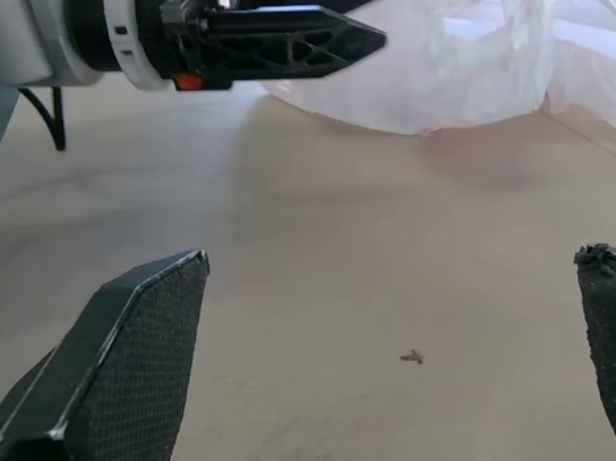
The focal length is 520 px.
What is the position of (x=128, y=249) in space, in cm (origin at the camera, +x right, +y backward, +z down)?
(-8.5, -25.4, 0.9)

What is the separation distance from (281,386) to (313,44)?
0.457 ft

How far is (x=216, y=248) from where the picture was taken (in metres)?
0.252

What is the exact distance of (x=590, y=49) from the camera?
1.038 feet

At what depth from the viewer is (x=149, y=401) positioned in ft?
0.243

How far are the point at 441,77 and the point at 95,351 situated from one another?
29.7 cm

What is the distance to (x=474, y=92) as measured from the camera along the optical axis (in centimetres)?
31.9

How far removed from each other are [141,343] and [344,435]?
0.354 feet

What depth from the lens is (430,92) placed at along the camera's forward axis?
32.5 cm

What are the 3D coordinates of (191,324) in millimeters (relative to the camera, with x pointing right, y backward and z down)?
(-21, -95, 17)

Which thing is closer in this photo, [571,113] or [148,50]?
[148,50]

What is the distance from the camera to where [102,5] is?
0.228 m

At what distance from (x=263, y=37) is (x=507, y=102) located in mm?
175

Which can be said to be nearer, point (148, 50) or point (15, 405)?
point (15, 405)

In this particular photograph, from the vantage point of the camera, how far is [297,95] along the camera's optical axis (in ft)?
1.288

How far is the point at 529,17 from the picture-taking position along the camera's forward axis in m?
0.295

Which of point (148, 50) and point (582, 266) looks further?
point (148, 50)
